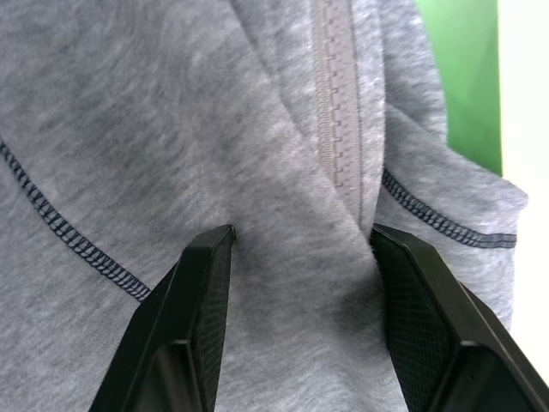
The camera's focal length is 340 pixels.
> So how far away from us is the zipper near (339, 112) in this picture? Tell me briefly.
Looks like 8.0 cm.
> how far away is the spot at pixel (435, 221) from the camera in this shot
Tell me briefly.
9.2 cm from the camera.
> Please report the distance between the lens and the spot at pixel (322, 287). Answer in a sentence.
The depth is 8.6 cm.
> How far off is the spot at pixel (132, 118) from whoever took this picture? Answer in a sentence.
The spot at pixel (132, 118) sits about 8.4 cm away.
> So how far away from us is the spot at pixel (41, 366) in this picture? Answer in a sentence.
It's roughly 10.4 cm from the lens.
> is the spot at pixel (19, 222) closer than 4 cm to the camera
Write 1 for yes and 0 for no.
0
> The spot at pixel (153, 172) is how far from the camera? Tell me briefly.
About 8.9 cm.
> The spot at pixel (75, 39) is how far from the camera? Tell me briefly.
7.7 cm or so.
